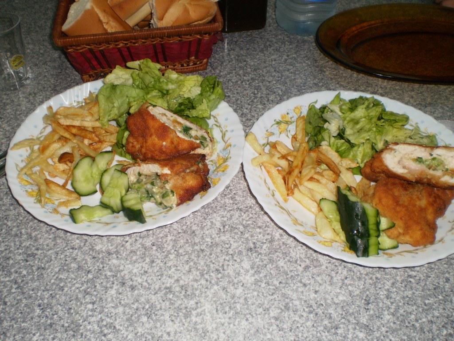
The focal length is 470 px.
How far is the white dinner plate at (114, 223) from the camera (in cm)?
51.2
